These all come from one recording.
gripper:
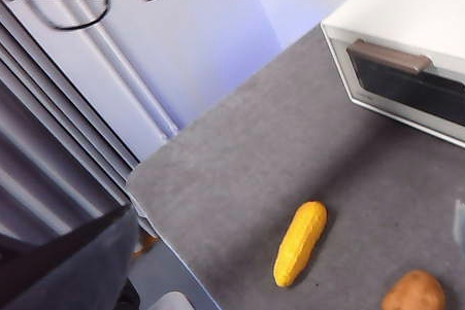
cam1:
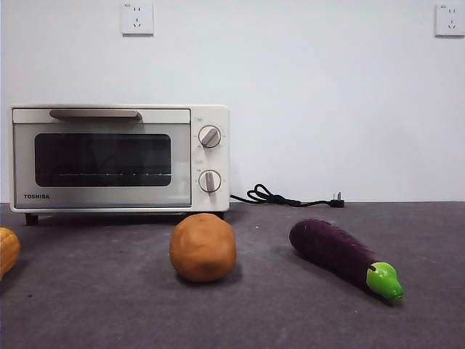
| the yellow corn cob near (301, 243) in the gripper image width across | 1.8 in |
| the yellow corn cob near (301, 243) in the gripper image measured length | 5.2 in |
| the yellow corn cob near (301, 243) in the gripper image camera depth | 25.8 in |
